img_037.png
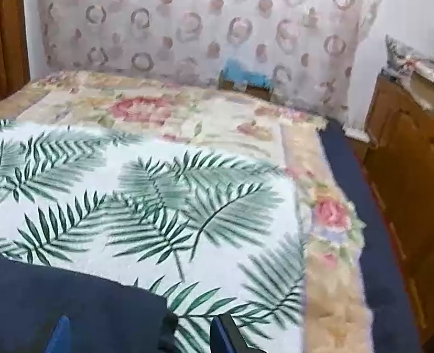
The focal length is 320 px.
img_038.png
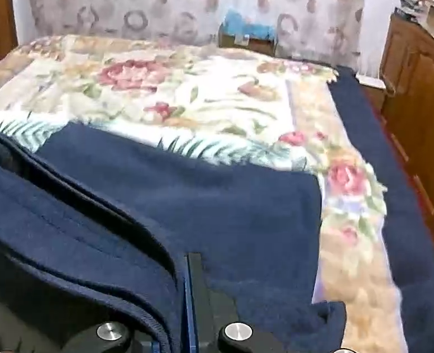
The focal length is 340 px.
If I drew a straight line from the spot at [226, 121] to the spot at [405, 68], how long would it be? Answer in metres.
Approx. 1.31 metres.
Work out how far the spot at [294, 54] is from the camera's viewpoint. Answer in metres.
Approx. 2.04 metres.
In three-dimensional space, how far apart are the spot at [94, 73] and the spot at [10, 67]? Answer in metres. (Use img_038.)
Approx. 0.35 metres.
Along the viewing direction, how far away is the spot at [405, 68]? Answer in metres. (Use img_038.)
Approx. 1.68 metres.
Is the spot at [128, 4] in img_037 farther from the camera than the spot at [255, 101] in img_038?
Yes.
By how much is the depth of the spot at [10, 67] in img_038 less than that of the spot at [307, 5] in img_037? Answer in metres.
0.70 metres.
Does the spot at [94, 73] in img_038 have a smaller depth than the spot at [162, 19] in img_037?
Yes.
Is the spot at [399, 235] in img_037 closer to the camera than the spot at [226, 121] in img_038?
No.
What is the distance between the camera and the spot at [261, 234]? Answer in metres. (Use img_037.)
Approx. 0.29 metres.
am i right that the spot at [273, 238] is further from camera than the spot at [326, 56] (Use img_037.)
No.
